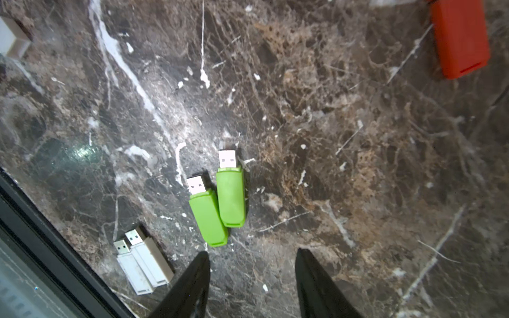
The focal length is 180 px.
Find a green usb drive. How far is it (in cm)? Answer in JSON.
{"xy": [202, 199], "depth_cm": 12.9}
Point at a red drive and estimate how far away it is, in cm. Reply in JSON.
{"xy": [456, 16], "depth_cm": 8.7}
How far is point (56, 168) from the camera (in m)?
0.148
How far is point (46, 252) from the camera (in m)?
0.172
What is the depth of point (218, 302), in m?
0.165
